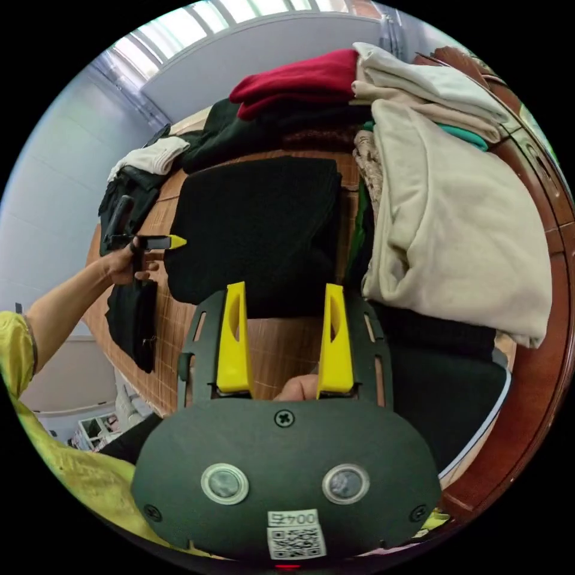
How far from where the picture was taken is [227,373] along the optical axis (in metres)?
0.065

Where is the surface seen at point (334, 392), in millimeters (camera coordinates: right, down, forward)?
(19, 41, 61)

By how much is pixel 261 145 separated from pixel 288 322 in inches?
18.13

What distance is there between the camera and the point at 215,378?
63 millimetres

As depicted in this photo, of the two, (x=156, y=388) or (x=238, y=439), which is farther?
(x=156, y=388)

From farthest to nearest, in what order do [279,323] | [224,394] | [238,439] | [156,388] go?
[156,388] → [279,323] → [224,394] → [238,439]

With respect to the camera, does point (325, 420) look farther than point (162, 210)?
No

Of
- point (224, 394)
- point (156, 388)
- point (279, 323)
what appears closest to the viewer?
point (224, 394)

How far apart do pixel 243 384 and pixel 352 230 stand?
0.341 meters

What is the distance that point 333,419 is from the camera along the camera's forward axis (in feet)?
0.144

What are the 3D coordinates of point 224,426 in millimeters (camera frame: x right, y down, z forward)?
(-21, 43, 42)

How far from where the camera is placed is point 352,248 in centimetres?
30.6

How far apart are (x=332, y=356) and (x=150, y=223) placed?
0.719 meters

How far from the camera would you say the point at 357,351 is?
0.073 m

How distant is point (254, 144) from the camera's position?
345 millimetres

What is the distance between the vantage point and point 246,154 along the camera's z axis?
377 millimetres

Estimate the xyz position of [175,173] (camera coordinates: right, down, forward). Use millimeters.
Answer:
(-450, -469, 475)

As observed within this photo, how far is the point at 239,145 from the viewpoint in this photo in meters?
0.347

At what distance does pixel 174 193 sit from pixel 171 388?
0.633 meters

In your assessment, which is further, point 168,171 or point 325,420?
point 168,171

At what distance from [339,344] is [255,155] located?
52.1cm

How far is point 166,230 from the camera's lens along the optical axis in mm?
424

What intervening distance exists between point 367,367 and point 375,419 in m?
0.026
